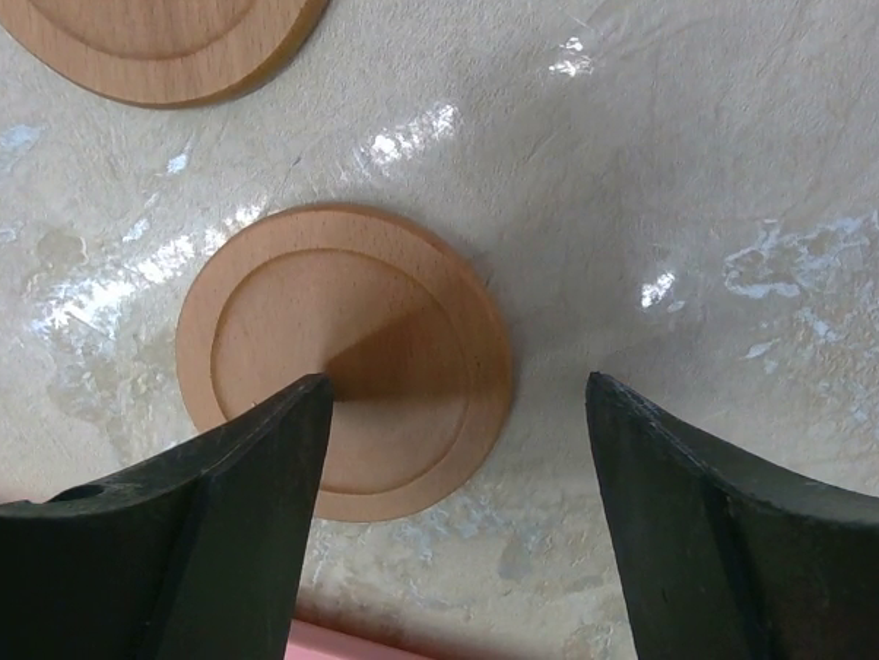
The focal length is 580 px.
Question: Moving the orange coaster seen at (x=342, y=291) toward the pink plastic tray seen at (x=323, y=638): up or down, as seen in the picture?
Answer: down

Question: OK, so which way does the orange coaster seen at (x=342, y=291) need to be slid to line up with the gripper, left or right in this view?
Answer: right

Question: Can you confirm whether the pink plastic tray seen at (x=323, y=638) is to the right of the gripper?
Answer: no

